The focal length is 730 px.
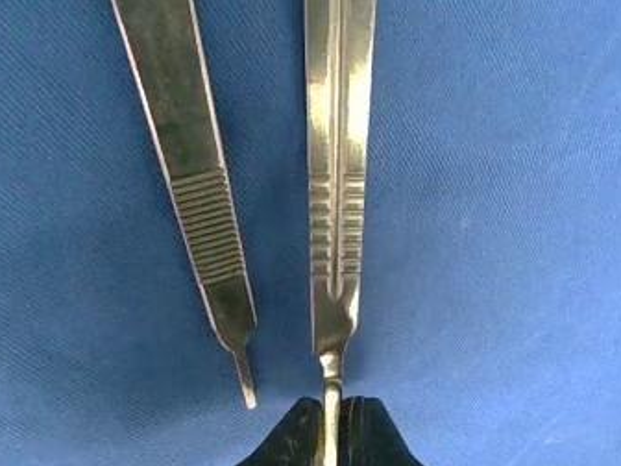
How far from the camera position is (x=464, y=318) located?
159mm

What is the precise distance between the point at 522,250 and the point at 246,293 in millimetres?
63

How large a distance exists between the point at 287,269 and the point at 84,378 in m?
0.040

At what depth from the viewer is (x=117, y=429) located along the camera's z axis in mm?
135

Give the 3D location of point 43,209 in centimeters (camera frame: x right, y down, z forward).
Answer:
(-3.8, -0.3, 10.9)

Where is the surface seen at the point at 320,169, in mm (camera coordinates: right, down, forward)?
(2, -10, 123)

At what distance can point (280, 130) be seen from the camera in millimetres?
118

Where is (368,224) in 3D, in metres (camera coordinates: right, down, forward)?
(0.011, -0.001, 0.135)

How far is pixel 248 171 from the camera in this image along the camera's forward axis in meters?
0.119

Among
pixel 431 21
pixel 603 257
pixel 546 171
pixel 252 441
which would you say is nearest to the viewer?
pixel 252 441

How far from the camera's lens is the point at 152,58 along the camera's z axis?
102 millimetres

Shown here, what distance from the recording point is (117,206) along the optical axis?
0.370ft

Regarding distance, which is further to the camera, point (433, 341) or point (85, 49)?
point (433, 341)

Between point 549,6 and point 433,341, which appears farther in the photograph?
point 433,341

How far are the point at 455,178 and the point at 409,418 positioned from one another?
0.207ft

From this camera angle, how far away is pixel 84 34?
0.325ft

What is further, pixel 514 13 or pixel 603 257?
pixel 603 257

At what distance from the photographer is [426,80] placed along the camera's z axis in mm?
124

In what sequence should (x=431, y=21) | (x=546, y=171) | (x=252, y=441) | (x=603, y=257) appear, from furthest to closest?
1. (x=603, y=257)
2. (x=546, y=171)
3. (x=431, y=21)
4. (x=252, y=441)

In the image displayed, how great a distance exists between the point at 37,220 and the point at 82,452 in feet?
0.161

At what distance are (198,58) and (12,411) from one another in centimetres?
6.7

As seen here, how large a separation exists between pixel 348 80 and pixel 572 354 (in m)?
0.105

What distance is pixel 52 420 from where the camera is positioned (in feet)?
0.420
